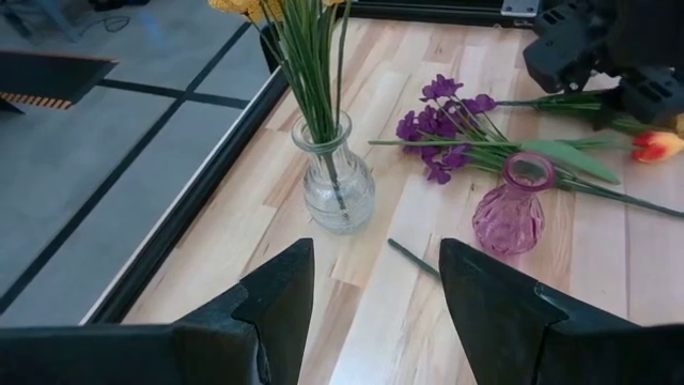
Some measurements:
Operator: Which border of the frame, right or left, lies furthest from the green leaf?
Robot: Left
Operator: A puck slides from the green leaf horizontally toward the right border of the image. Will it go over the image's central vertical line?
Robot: No
